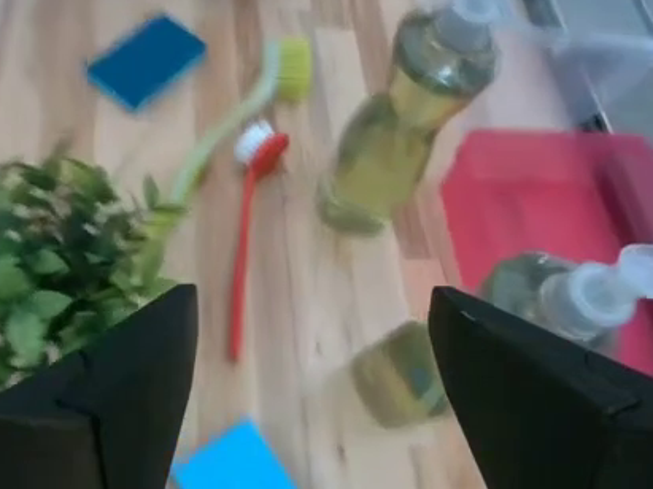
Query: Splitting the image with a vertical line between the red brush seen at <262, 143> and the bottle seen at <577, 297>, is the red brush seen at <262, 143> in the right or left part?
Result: left
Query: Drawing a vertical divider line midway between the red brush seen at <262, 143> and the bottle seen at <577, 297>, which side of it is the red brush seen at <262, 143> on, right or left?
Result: left
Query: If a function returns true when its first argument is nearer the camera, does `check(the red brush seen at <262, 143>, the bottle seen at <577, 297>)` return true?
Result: no
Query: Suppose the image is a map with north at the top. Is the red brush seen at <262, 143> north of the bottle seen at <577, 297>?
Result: yes
